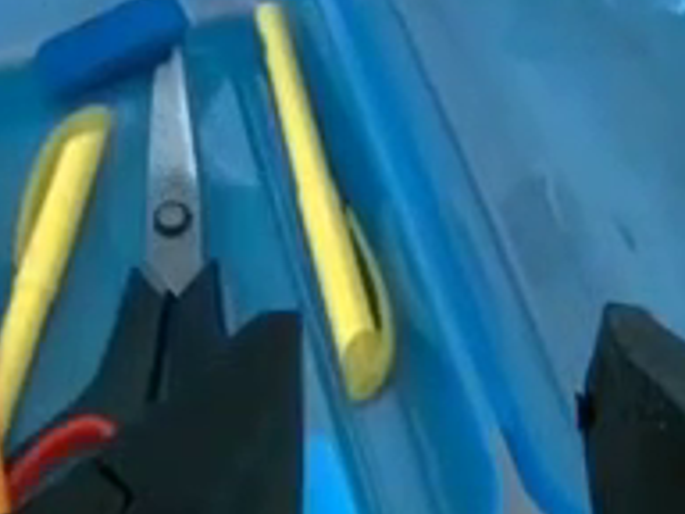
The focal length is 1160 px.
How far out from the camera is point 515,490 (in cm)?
29.4

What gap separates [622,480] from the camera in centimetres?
9.4

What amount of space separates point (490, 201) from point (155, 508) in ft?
0.92

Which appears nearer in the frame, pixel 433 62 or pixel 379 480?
pixel 379 480

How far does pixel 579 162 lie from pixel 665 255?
1.52 inches

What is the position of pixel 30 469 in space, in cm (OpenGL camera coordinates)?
(-7.8, -5.3, -29.4)

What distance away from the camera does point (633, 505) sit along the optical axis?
0.09 m

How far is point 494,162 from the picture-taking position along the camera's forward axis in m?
0.35

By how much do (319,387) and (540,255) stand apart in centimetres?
7.4

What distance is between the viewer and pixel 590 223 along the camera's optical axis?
0.33 m

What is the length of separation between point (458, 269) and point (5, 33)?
0.17m

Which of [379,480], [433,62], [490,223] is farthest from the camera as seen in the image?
[433,62]

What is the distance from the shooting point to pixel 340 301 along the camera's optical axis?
0.31m

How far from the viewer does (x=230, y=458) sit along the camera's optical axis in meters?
0.07

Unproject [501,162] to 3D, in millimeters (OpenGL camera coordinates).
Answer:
(48, 29, -347)

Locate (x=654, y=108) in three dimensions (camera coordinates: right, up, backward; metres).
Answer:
(0.096, 0.046, -0.356)

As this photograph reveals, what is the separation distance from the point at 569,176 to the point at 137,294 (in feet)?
0.43

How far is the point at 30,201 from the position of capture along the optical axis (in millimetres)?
339

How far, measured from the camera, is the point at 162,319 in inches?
12.44

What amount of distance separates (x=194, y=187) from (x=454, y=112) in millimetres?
84

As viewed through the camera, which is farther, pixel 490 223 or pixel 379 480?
pixel 490 223

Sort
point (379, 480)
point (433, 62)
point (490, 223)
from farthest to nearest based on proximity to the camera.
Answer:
point (433, 62) → point (490, 223) → point (379, 480)
